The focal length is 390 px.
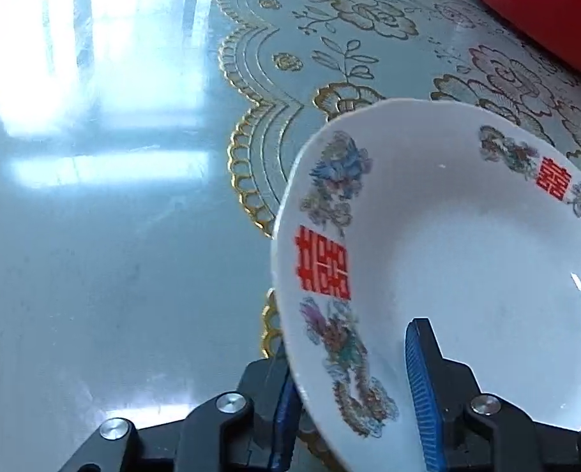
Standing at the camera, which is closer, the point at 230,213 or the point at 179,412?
the point at 179,412

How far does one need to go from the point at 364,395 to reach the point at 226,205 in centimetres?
10.8

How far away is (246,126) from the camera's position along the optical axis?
0.20 meters

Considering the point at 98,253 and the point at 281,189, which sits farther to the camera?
the point at 281,189

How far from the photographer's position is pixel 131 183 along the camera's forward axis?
0.17m

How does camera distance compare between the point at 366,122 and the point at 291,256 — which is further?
the point at 366,122

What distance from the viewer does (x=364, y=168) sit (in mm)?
143

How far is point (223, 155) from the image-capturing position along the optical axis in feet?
0.62

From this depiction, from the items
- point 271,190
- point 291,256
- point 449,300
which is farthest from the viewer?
point 271,190

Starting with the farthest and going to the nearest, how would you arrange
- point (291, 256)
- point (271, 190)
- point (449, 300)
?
point (271, 190), point (449, 300), point (291, 256)

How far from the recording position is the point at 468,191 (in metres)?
0.17

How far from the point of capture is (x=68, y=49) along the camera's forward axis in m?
0.22

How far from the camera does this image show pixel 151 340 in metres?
0.13

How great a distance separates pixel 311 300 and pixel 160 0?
0.954ft

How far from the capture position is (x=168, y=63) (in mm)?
224

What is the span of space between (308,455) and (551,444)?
0.276ft

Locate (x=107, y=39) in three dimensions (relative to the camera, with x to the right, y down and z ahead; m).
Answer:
(-0.133, -0.133, 0.229)

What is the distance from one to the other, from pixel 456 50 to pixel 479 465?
378 mm

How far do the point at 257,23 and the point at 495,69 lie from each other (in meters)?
0.24

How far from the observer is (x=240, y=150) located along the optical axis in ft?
0.64

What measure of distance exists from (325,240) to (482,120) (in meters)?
0.11

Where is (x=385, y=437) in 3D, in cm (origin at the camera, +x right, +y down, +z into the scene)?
(2.1, 4.9, 8.5)

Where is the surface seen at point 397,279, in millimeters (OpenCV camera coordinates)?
(38, 16, 139)
